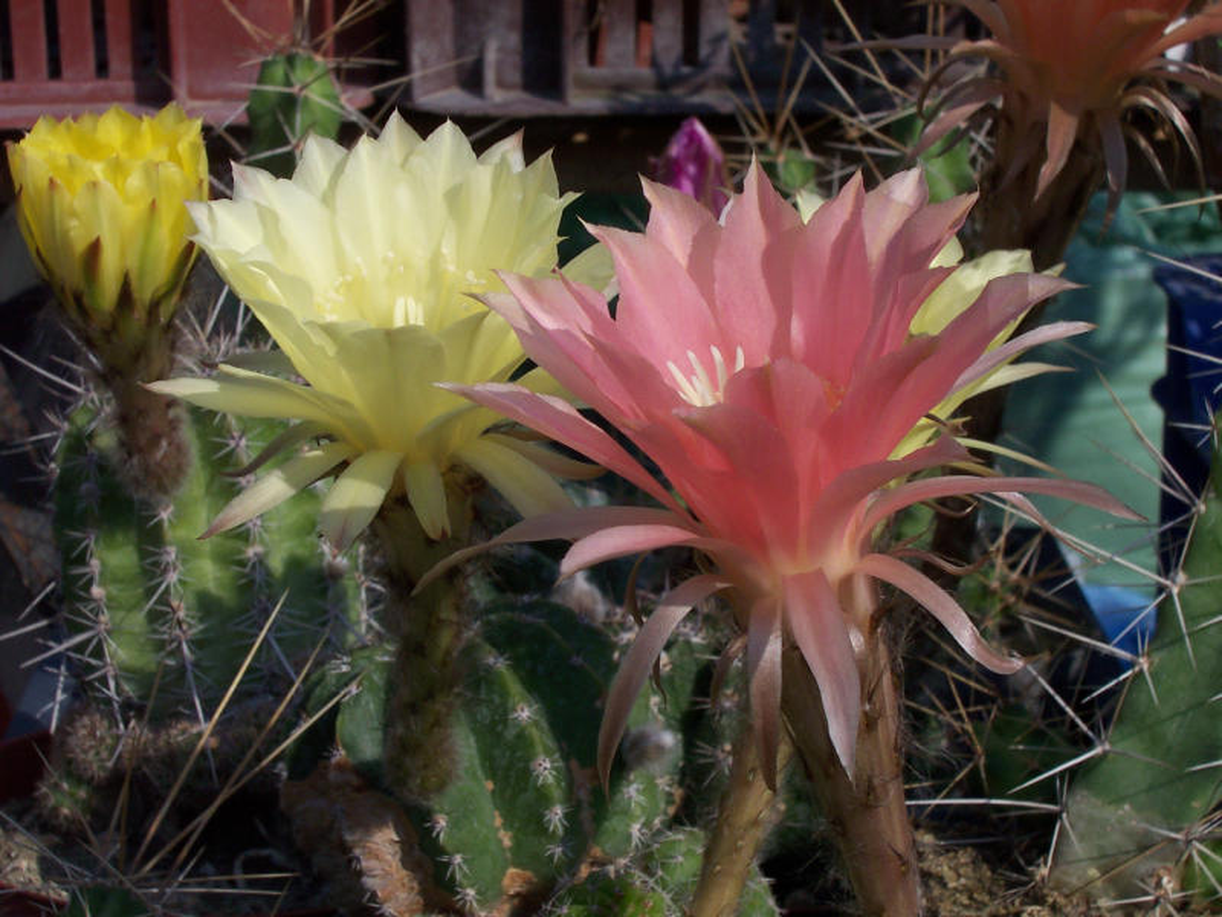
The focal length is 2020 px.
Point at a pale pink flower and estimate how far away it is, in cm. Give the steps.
Location: (772, 417)
Opposite edges: (758, 170), (772, 775)
Apparent size = sqrt((772 - 758)^2 + (775 - 170)^2) = 605 px
Real size: about 8.7 cm
Depth = focal length * real size / apparent size = 2020 * 8.7 / 605 = 29.0 cm
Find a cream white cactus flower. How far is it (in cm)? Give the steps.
Location: (384, 320)
Opposite edges: (350, 543), (396, 115)
Apparent size = sqrt((396 - 350)^2 + (543 - 115)^2) = 430 px
Real size: about 7.1 cm
Depth = focal length * real size / apparent size = 2020 * 7.1 / 430 = 33.4 cm
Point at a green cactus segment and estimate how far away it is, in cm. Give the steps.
Location: (529, 754)
Opposite edges: (367, 778), (688, 711)
Apparent size = sqrt((688 - 367)^2 + (778 - 711)^2) = 328 px
Real size: about 6.4 cm
Depth = focal length * real size / apparent size = 2020 * 6.4 / 328 = 39.4 cm
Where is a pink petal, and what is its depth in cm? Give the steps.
Location: (993, 485)
Opposite edges: (871, 506), (1140, 515)
Apparent size = sqrt((1140 - 871)^2 + (515 - 506)^2) = 269 px
Real size: about 3.9 cm
Depth = focal length * real size / apparent size = 2020 * 3.9 / 269 = 29.3 cm
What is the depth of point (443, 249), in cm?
34.0
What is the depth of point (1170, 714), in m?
0.41
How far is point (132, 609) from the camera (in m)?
0.47
